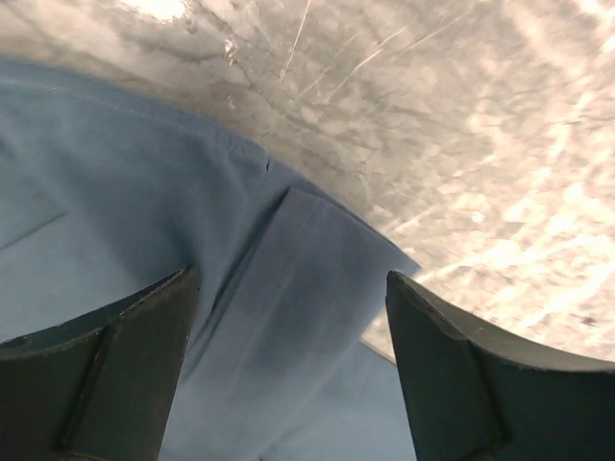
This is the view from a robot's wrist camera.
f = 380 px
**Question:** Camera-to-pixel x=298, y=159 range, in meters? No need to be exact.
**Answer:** ~0.18 metres.

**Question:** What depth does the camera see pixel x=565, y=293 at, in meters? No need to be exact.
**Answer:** ~0.29 metres.

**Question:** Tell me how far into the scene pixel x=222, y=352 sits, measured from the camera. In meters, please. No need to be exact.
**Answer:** ~0.19 metres.

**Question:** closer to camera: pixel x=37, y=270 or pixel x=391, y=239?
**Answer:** Pixel x=37, y=270.

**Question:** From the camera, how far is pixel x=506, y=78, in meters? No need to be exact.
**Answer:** ~0.20 metres.

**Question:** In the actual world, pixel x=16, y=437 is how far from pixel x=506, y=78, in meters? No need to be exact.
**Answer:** ~0.23 metres.

